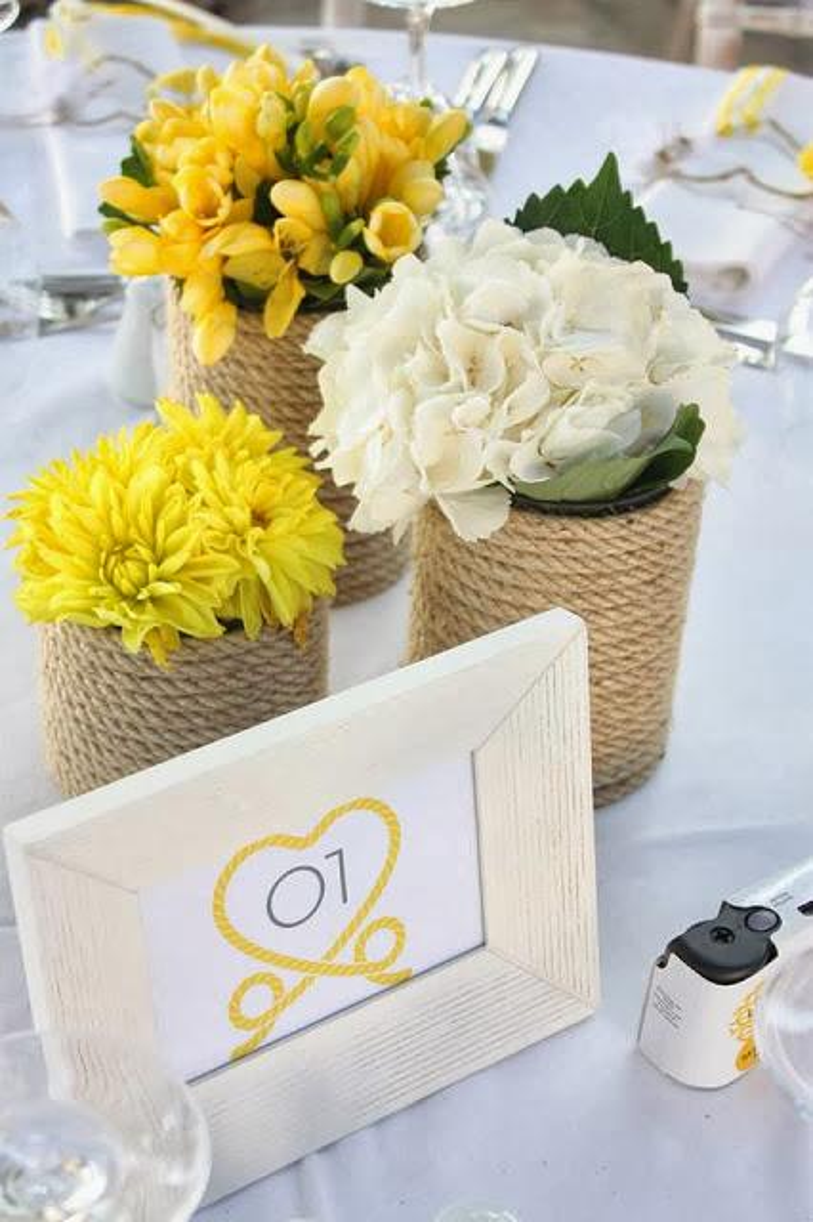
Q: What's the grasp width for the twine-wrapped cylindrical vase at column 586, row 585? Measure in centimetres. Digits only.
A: 11.5
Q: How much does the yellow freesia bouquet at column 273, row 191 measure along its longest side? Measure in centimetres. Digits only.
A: 15.1
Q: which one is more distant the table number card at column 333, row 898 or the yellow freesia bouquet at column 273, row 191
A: yellow freesia bouquet
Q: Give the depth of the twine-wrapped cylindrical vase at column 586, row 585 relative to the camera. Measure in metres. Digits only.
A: 1.057
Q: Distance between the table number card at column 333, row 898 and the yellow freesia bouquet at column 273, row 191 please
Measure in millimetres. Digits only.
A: 307
